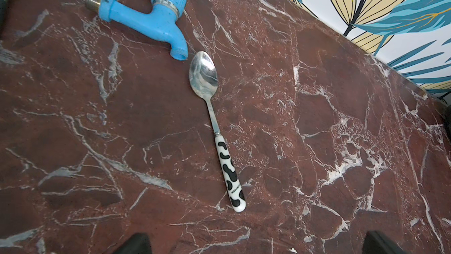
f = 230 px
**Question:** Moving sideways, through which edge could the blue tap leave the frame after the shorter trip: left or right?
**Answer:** left

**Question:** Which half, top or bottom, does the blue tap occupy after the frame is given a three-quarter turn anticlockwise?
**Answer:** top

